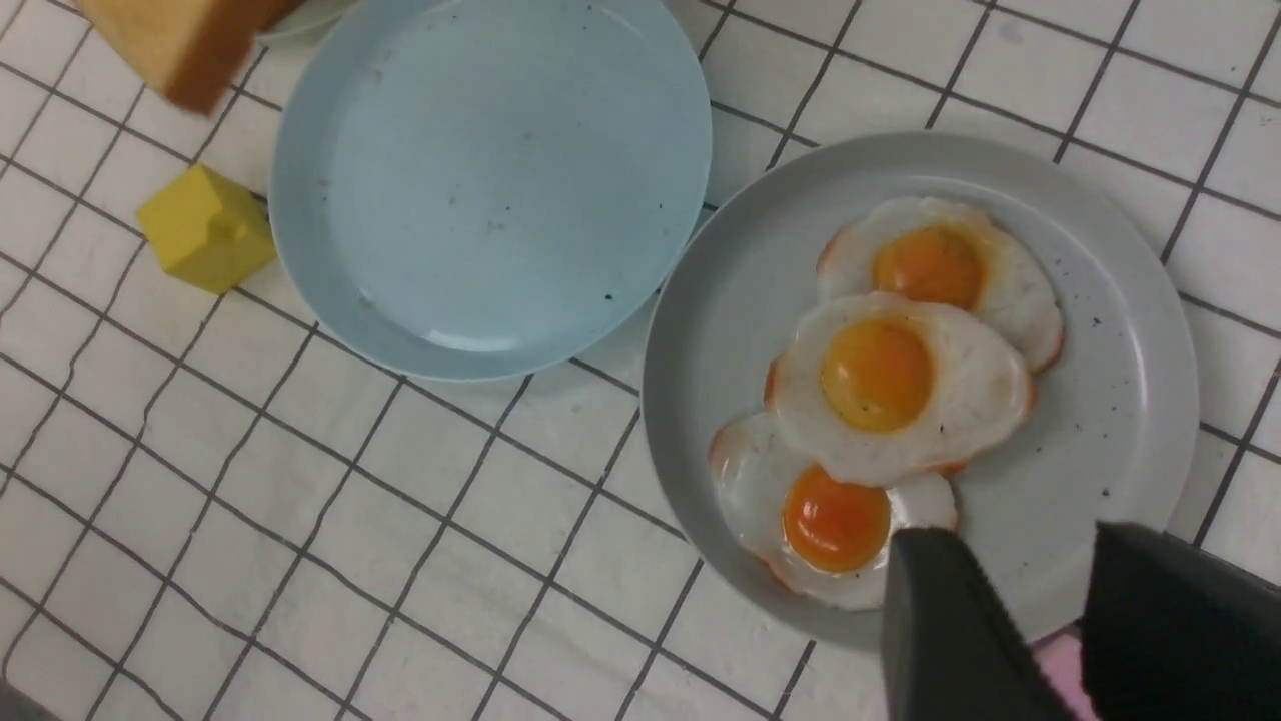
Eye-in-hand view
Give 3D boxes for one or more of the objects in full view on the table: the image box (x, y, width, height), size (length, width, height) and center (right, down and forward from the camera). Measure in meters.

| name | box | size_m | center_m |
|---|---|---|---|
| yellow block | [137, 165, 138, 129] | [0.041, 0.038, 0.034] | [-0.178, -0.053, 0.393] |

